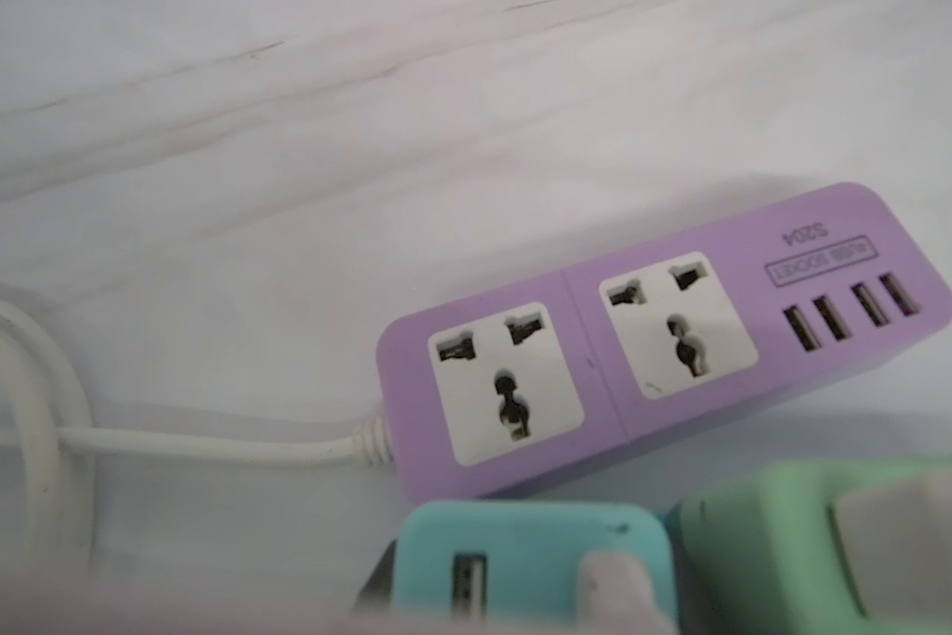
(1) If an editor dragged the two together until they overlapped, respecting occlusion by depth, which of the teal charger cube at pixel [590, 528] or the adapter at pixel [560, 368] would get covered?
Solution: the adapter
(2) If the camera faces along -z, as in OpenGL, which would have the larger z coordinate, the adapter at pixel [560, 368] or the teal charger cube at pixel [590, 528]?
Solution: the teal charger cube
